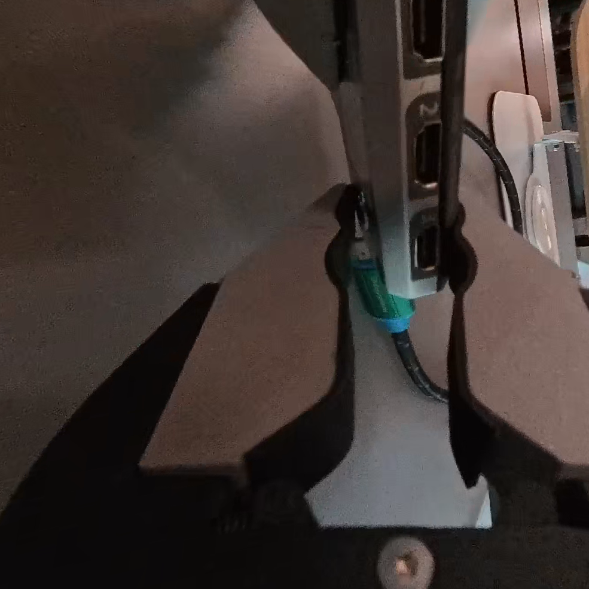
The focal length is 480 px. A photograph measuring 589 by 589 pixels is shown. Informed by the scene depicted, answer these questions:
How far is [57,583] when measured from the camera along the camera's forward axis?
6.3cm

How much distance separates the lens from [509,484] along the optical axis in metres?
0.069

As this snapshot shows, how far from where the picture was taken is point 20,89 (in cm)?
10.6

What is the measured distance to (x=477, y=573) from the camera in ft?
0.165

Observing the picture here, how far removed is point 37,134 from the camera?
0.358ft

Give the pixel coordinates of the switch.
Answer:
[387, 46]

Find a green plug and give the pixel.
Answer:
[375,289]

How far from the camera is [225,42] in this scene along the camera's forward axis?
0.467 ft

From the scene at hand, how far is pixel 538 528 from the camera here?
0.052 meters

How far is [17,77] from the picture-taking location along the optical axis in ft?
0.348
